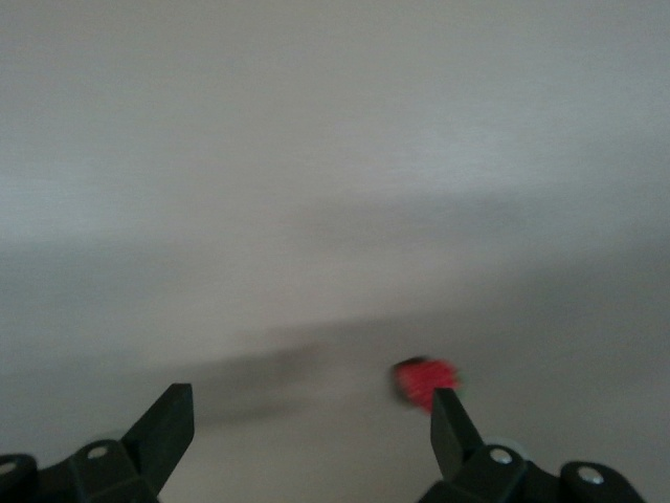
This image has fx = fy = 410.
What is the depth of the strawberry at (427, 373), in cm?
25.3
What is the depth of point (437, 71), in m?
0.230
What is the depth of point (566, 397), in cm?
26.3
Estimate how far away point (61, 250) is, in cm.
20.9
